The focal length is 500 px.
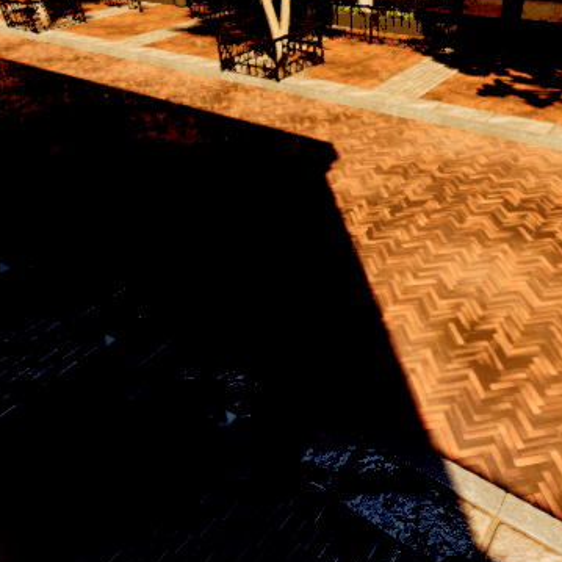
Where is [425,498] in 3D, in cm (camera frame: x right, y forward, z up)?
(122, 410, -182)

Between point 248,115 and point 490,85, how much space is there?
19.4ft

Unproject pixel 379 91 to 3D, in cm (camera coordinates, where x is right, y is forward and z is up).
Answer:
(242, 1189, 457)

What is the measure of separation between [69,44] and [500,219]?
1628cm

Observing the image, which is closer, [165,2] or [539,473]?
[539,473]

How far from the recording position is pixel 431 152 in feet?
31.0

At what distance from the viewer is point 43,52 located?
1741cm

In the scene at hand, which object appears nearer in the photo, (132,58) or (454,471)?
(454,471)

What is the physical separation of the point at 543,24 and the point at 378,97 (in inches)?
189

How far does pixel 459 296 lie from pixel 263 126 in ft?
21.7

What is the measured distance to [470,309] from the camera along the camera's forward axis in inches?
236

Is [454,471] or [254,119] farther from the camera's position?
[254,119]

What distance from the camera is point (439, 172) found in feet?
28.8

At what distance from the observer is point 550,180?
8245mm

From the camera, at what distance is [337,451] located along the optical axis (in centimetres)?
454

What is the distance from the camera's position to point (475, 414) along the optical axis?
484 cm

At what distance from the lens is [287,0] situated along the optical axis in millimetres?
12645

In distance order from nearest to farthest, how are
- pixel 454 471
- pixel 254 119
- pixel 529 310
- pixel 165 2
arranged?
pixel 454 471, pixel 529 310, pixel 254 119, pixel 165 2

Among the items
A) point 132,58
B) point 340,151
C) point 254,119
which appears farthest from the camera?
point 132,58

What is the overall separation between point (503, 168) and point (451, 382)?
523 centimetres

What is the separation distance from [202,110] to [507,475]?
10436mm

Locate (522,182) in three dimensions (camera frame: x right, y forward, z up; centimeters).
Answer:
(418, 828, 171)

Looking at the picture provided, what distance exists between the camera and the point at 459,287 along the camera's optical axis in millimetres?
6336
